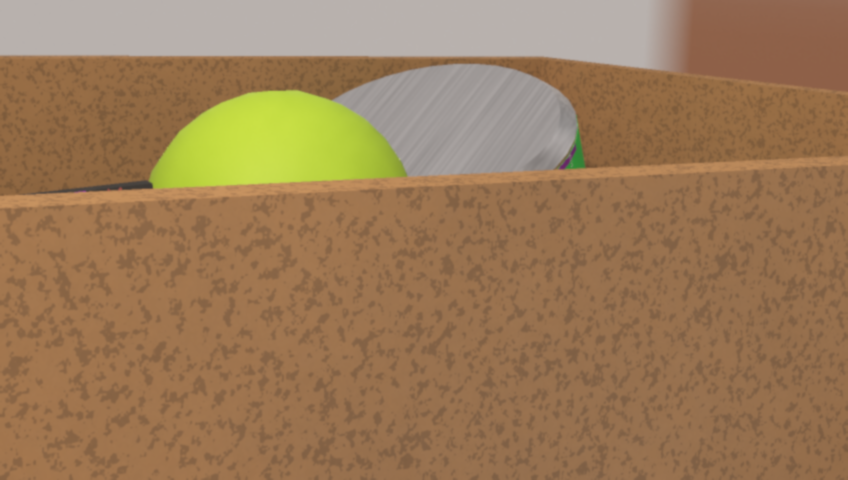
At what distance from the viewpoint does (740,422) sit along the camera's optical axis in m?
0.33

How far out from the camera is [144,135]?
0.53m

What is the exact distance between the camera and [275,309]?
26.5 cm

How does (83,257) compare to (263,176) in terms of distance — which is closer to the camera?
(83,257)

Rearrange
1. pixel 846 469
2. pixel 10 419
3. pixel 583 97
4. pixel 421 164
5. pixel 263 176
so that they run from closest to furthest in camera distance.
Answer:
1. pixel 10 419
2. pixel 846 469
3. pixel 263 176
4. pixel 421 164
5. pixel 583 97

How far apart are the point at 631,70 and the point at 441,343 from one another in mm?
314

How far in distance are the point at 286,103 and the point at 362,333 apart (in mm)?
127

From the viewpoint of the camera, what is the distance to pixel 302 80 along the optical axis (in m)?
0.56

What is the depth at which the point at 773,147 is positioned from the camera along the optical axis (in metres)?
0.54

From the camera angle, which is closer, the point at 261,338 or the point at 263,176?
the point at 261,338

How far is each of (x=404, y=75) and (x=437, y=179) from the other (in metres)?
0.26

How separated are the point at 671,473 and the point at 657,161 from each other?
0.874 ft

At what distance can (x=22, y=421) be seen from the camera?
0.24 metres

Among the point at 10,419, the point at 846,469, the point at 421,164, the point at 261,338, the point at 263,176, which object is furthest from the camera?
the point at 421,164

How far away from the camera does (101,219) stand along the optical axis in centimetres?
24.6

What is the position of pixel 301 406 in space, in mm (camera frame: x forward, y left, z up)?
(270, 18, -24)

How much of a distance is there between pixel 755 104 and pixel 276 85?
0.465ft

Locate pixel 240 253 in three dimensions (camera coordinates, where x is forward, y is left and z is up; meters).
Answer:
(0.260, 0.026, -0.002)

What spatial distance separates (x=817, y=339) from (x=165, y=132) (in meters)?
0.25

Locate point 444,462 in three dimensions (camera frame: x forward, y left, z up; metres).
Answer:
(0.289, -0.003, -0.035)

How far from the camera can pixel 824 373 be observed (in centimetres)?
34.2

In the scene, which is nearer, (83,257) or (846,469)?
(83,257)

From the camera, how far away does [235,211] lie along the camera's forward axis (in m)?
0.26
